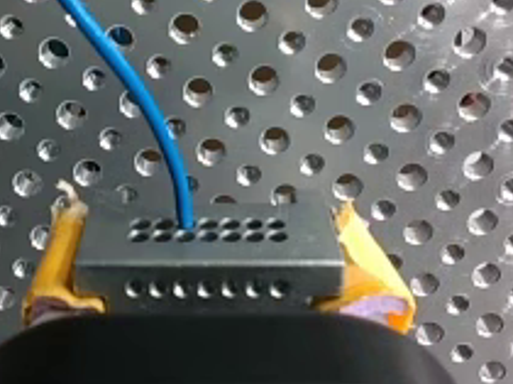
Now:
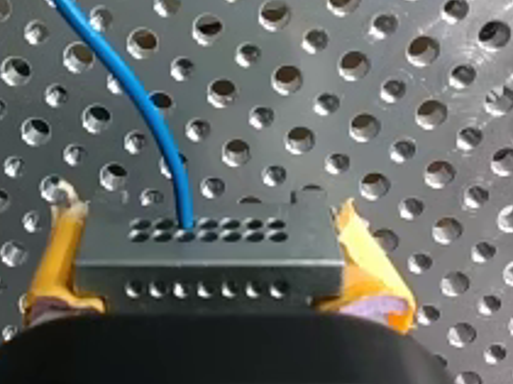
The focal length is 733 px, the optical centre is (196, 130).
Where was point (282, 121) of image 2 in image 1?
[257, 121]
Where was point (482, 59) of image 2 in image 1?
[457, 65]
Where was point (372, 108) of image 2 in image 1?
[348, 111]
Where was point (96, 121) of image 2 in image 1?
[71, 116]
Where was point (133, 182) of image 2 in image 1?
[107, 178]
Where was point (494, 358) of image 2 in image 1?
[461, 357]
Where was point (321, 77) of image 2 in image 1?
[297, 78]
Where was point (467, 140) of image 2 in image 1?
[440, 144]
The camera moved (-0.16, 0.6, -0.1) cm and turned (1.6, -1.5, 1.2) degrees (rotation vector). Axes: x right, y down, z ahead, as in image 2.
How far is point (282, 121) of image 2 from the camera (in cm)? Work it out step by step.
In image 1: (257, 121)
Lens distortion: small
With the camera's turn undone = (257, 121) rotated by (-1.6, 1.5, -1.2) degrees = (276, 140)
Shift in y = 140 - 121 = 19 px
Pixels from centre = 140 - 130 = 10 px
Depth = (focal length · move down - pixels from centre · move ahead) / shift = (733 · 0.6 - 10 · (-0.1)) / 19 = (439.8 - (-1)) / 19 = 440.8 / 19 = 23.2 cm
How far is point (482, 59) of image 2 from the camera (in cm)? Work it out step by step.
In image 1: (457, 65)
Lens distortion: small
With the camera's turn undone = (457, 65) rotated by (-1.6, 1.5, -1.2) degrees = (477, 79)
Shift in y = 79 - 59 = 20 px
Pixels from centre = 79 - 130 = -51 px
Depth = (focal length · move down - pixels from centre · move ahead) / shift = (733 · 0.6 - (-51) · (-0.1)) / 20 = (439.8 - 5.1) / 20 = 434.7 / 20 = 21.7 cm
